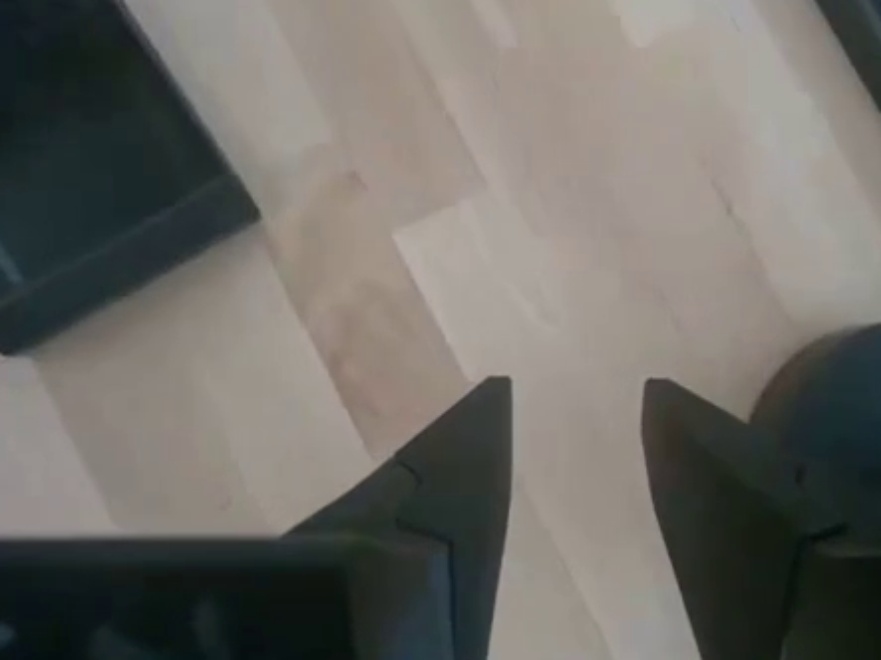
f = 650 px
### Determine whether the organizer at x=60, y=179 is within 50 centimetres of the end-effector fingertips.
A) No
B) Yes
B

